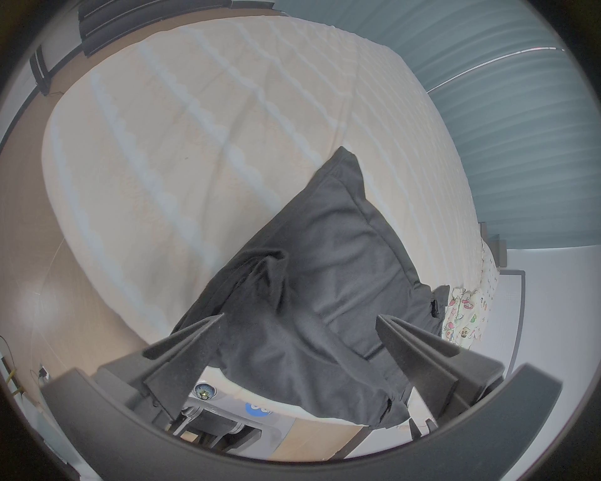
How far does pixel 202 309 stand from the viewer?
0.384 ft

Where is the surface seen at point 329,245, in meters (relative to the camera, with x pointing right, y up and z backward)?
(0.032, -0.005, -0.177)

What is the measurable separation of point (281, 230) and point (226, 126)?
0.124m

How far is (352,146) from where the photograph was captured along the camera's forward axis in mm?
213

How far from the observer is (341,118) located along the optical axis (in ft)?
0.686

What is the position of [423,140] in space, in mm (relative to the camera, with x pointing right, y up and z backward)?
(373, 303, -367)

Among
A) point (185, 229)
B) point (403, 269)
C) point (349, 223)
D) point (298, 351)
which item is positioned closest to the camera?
point (185, 229)

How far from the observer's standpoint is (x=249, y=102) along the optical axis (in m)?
0.148

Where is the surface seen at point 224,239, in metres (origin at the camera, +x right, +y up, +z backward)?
(-0.067, 0.001, -0.136)

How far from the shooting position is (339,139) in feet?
0.664

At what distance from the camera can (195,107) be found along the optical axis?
12.2cm

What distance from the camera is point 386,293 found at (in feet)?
0.732

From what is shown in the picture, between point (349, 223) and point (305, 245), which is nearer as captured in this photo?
point (305, 245)

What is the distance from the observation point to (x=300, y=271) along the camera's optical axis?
0.527ft

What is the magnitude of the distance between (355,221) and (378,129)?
21.0 centimetres

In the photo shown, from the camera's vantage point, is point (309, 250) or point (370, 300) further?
point (370, 300)

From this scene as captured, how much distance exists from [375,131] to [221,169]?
274 mm

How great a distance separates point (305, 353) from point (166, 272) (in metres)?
0.160

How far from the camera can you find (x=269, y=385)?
139 mm

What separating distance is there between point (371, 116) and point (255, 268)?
1.080 feet

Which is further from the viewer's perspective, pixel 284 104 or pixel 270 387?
pixel 284 104

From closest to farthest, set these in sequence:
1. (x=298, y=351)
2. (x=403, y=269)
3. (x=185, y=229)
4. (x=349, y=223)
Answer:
(x=185, y=229)
(x=298, y=351)
(x=349, y=223)
(x=403, y=269)

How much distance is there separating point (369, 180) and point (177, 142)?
244 mm
